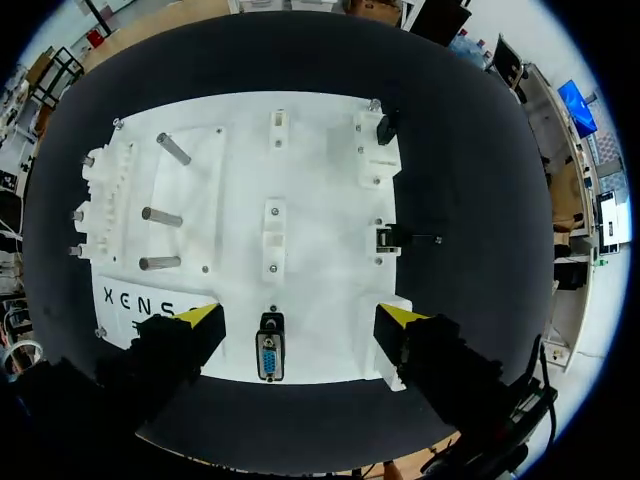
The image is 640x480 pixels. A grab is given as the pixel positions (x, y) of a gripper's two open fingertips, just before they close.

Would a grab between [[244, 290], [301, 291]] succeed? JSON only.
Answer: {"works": false, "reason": "misses"}

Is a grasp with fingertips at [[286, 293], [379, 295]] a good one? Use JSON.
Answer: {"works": false, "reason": "misses"}

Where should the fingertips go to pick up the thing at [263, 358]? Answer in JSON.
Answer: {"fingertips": [[246, 337], [301, 338]]}

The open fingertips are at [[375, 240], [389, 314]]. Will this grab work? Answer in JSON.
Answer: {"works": false, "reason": "finger_hits_object"}

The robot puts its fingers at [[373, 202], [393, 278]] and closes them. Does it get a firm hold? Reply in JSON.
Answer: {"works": true}

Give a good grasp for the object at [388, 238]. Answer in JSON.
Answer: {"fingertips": [[382, 208], [388, 272]]}

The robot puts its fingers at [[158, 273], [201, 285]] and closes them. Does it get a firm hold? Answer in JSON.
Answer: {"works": false, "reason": "off_balance"}

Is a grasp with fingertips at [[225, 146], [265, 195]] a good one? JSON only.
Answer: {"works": false, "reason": "misses"}

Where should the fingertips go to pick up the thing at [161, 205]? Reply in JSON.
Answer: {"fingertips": [[149, 203], [182, 289]]}

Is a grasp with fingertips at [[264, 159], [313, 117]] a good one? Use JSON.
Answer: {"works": false, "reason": "slips"}

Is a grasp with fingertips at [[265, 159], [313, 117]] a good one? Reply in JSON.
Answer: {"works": false, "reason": "slips"}

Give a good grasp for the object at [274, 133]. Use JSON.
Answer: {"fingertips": [[257, 130], [301, 131]]}

